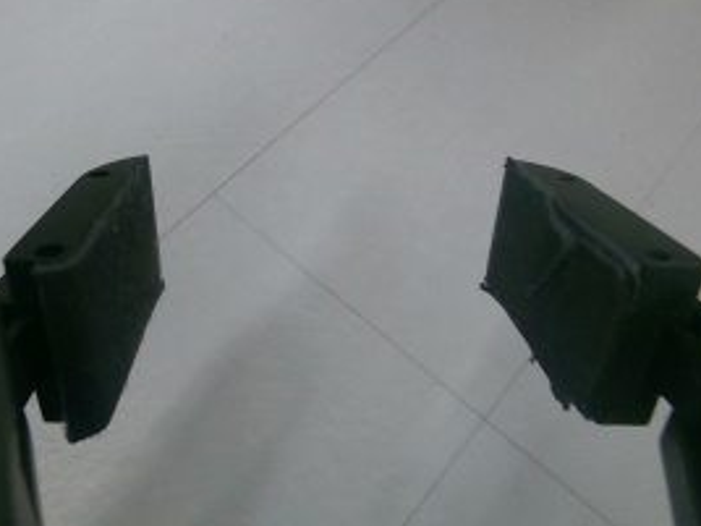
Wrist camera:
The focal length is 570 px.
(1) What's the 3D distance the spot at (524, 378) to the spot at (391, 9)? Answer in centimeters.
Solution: 12.8 cm
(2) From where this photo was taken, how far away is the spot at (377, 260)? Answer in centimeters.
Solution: 14.7 cm
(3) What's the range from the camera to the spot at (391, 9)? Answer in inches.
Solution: 7.6 in
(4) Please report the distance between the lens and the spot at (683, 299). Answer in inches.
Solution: 3.1 in
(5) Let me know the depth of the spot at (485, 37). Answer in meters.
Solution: 0.194 m
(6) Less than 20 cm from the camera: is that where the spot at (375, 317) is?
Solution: Yes
